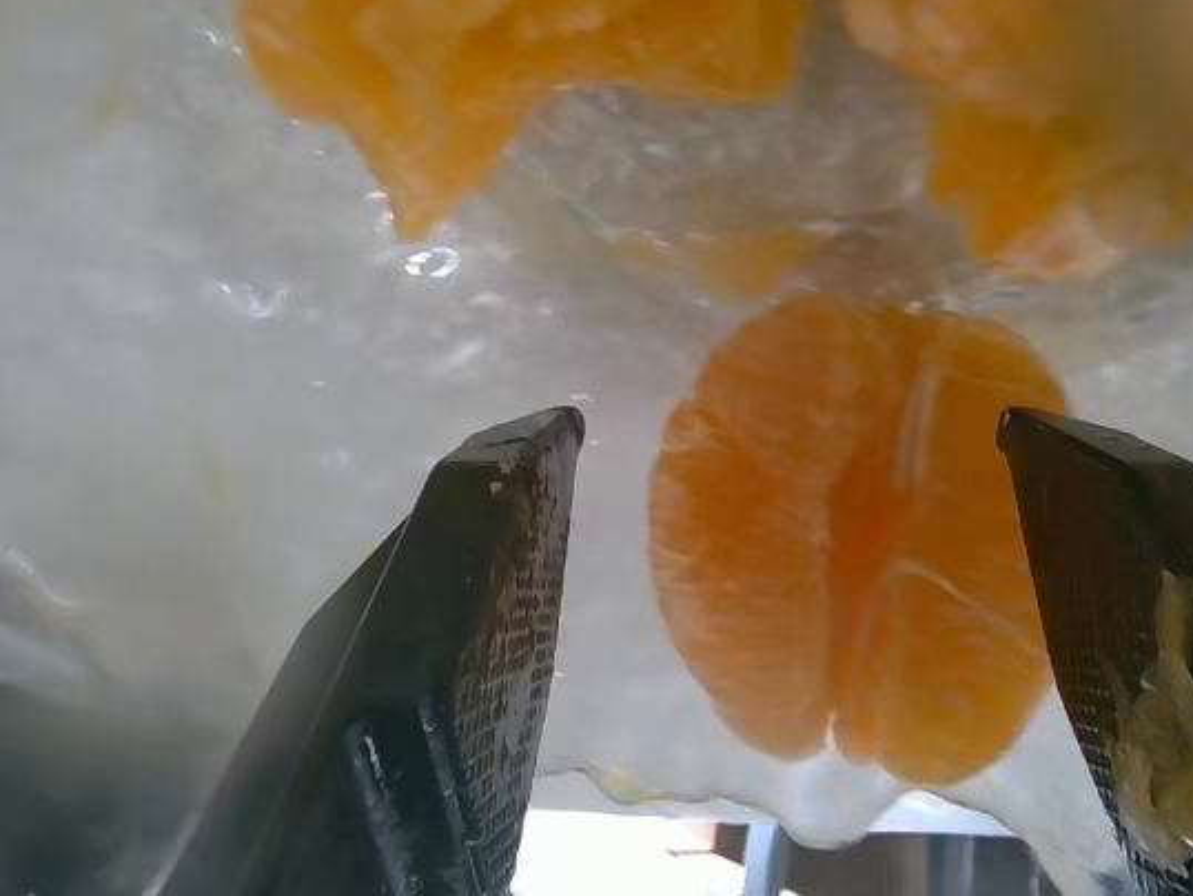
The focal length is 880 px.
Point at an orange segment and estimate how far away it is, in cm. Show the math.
Location: (839, 568)
Edge pixels: (840, 747), (865, 309)
Apparent size = sqrt((865 - 840)^2 + (747 - 309)^2) = 439 px
Physical size: about 5.4 cm
Distance from the camera = focal length * physical size / apparent size = 880 * 5.4 / 439 = 10.8 cm
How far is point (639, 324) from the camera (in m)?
0.118
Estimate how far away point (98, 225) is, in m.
0.130
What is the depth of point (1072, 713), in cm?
8.7
